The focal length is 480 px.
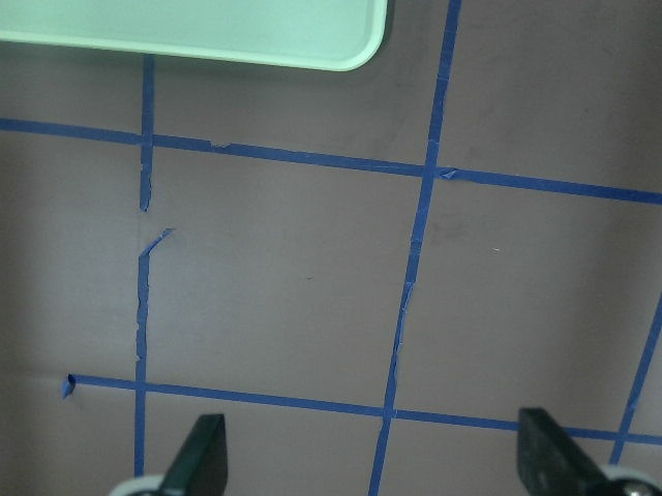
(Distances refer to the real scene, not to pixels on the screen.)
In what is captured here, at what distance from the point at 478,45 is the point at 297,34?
5.76 inches

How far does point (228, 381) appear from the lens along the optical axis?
0.465m

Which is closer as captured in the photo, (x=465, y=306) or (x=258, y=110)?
(x=258, y=110)

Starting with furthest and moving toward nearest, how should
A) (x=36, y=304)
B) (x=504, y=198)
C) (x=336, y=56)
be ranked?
(x=36, y=304) → (x=504, y=198) → (x=336, y=56)

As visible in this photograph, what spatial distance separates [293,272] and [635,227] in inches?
12.09

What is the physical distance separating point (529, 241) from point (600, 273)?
0.243 feet

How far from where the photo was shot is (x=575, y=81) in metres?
0.393

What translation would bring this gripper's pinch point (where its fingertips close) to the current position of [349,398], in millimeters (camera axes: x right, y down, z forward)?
(4, 88, 308)

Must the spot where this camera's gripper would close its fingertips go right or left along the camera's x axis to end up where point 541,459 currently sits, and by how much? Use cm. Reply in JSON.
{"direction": "right", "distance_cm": 4.4}

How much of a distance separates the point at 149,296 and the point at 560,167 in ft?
1.256

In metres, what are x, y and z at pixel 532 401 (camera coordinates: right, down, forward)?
(0.195, 0.148, 0.468)

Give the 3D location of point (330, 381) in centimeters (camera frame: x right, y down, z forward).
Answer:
(-0.2, 12.8, 46.4)

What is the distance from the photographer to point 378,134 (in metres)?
0.406

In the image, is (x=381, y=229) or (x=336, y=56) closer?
(x=336, y=56)

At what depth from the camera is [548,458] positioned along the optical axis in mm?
124

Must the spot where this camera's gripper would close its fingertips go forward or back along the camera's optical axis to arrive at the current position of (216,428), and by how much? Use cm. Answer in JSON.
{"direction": "back", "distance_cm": 2.5}

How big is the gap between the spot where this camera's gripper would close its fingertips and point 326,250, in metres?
0.277

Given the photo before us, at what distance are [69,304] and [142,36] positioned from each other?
9.77 inches

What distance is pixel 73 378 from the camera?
18.31 inches

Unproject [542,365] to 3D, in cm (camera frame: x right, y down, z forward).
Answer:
(20.1, 11.1, 45.8)

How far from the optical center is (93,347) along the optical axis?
1.498 feet

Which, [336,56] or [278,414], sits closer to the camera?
[336,56]

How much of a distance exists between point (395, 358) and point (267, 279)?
0.469 ft

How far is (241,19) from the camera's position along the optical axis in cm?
38.2

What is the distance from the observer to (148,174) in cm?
41.5

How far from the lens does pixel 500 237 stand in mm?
427

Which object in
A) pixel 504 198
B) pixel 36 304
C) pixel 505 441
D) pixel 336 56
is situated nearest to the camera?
pixel 336 56
